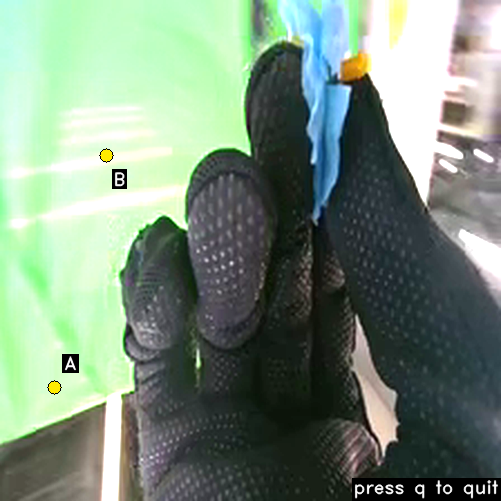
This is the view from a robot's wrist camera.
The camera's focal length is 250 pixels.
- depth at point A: 45.0 inches
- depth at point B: 40.3 inches
